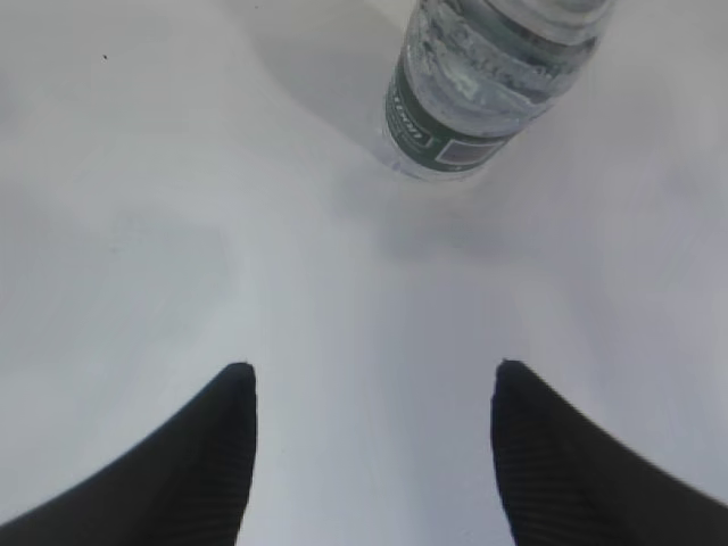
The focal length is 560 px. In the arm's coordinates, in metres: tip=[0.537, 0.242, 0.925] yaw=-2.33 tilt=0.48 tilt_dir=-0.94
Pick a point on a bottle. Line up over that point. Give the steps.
Bottle: pixel (484, 65)
Going straight down, the gripper lands at: (341, 353)
Offset right in the picture ≈ 0.034 m
Offset up in the picture ≈ 0.090 m
Picture right, in the arm's axes = (cos(yaw), sin(yaw)) = (cos(-2.33), sin(-2.33)) = (-0.688, -0.725)
Picture up, in the arm's axes = (-sin(yaw), cos(yaw)) = (0.725, -0.688)
Move = offset right × picture right + offset up × picture up = 0.034 × (-0.688, -0.725) + 0.090 × (0.725, -0.688) = (0.042, -0.087) m
New position = tip + move = (0.537, 0.242) + (0.042, -0.087) = (0.579, 0.155) m
Length of the move = √(0.042² + (-0.087)²) = 0.097 m
Lined up before moving (within 0.02 m)? 0.097 ≥ 0.02, so no
